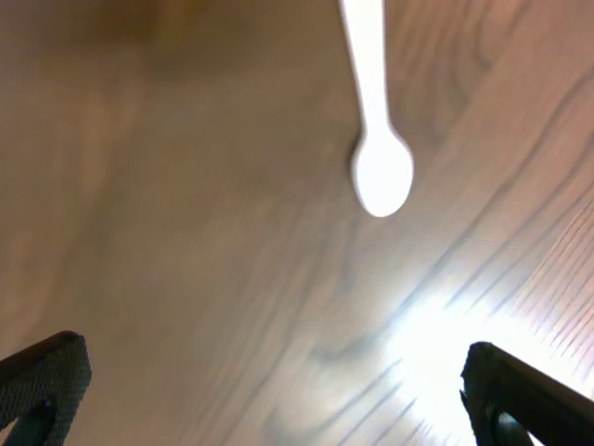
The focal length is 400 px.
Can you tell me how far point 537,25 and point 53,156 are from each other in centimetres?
31.1

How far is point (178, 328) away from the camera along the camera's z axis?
0.276 meters

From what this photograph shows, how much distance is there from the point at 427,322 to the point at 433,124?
13.0 centimetres

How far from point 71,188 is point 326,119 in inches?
6.85

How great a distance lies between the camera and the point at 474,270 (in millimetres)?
269

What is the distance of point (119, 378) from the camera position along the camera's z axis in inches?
11.15

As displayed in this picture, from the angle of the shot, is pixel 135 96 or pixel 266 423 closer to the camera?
pixel 135 96

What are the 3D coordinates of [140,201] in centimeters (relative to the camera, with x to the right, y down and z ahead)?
(-10.4, -1.4, 26.0)

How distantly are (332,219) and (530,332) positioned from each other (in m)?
0.153

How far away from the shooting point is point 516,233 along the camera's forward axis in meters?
0.264

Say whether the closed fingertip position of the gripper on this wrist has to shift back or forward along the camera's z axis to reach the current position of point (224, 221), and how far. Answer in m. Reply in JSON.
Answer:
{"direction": "forward", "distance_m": 0.168}

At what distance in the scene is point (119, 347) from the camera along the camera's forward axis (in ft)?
0.915

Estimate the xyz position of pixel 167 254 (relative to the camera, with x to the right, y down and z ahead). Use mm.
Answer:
(-88, 21, 267)

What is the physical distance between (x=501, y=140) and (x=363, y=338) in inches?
6.09

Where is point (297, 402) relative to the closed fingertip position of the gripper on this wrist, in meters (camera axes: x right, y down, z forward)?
(0.006, 0.093, 0.192)

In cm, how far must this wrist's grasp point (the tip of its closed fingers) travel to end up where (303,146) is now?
18.0

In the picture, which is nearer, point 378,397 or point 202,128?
point 202,128

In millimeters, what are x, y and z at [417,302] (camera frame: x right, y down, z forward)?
(80, 53, 273)

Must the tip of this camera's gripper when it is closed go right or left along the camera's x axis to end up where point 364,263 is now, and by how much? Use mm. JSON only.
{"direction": "right", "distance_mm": 50}

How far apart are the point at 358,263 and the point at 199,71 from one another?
0.520 feet

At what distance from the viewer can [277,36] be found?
243 mm

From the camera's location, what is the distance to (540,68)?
0.247m

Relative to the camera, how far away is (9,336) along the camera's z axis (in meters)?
0.278

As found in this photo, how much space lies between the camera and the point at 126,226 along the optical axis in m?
0.263

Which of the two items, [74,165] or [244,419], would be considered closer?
[74,165]
